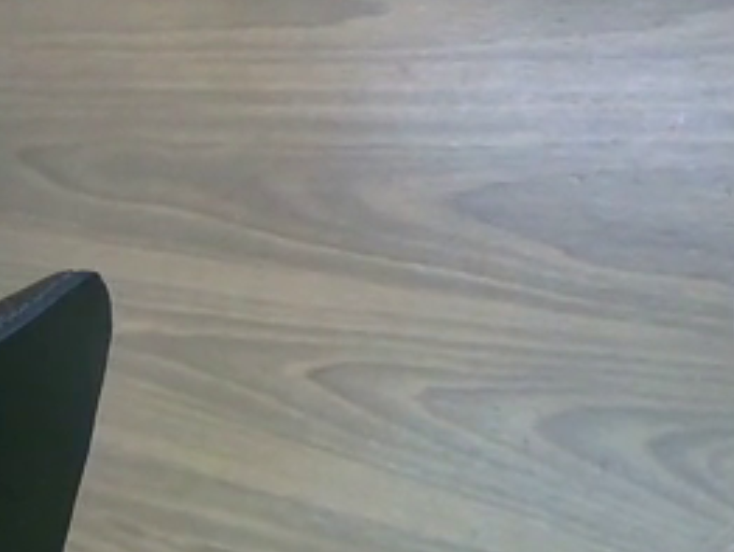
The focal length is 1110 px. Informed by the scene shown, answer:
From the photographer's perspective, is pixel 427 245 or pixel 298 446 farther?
pixel 298 446

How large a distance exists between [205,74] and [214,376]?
11.3 cm

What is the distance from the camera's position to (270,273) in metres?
0.405

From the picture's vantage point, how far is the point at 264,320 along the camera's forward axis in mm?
408

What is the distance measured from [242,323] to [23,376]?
28.8 cm

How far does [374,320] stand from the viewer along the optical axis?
38.1 cm

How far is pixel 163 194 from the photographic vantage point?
435mm

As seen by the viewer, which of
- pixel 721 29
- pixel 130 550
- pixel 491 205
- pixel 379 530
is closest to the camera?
pixel 721 29

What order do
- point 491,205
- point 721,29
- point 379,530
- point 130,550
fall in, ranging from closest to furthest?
1. point 721,29
2. point 491,205
3. point 379,530
4. point 130,550

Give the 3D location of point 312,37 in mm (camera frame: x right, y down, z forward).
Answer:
(-19, -85, 392)

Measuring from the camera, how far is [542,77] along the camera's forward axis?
34.1 centimetres

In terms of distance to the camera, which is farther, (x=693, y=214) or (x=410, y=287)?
(x=410, y=287)

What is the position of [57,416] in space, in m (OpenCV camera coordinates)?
(-0.036, 0.016, 0.137)

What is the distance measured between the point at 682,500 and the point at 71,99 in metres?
0.292

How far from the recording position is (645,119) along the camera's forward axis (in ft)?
1.055

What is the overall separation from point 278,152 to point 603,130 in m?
0.126

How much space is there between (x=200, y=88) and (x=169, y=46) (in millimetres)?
24

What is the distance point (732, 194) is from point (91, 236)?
0.863ft

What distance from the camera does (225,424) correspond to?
0.420m

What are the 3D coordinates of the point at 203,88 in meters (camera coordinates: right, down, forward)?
(-0.062, -0.072, 0.422)

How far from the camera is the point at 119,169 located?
1.473 ft

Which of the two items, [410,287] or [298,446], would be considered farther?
[298,446]

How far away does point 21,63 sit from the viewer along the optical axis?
1.580ft
